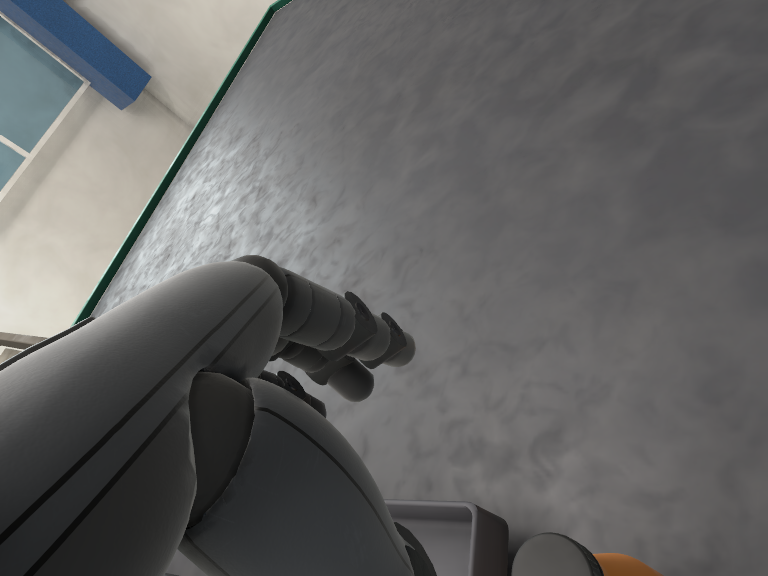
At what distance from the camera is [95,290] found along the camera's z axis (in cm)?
118.8

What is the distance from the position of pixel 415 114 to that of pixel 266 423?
2.360 feet

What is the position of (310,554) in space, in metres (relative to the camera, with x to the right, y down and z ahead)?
(-0.011, 0.042, 0.083)

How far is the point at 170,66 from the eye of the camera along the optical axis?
4194 millimetres

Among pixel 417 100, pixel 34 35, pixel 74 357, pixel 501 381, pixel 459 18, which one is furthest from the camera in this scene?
pixel 34 35

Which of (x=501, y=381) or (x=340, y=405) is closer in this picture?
(x=501, y=381)

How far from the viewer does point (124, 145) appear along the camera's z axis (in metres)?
4.418

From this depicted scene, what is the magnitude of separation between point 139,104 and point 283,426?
16.875ft

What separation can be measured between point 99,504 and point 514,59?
710 mm

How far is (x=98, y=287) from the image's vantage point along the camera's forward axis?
46.97 inches

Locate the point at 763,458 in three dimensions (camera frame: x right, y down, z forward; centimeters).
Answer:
(21.5, 9.7, 30.1)

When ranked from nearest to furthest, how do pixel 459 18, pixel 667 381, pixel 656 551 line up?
pixel 656 551 < pixel 667 381 < pixel 459 18

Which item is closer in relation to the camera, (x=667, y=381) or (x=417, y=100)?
(x=667, y=381)

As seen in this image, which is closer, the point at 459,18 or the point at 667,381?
the point at 667,381

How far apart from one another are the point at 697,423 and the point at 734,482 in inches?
1.51

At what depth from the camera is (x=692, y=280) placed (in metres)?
0.380

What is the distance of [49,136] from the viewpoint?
389.7cm

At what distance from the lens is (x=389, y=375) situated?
51.6 centimetres

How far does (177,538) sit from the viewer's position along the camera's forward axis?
7.0 cm

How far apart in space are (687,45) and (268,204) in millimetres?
631

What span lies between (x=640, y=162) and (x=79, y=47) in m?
4.504

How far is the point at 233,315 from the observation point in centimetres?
10.3

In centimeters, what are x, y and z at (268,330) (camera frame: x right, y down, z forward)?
(-2.5, 0.9, 11.3)
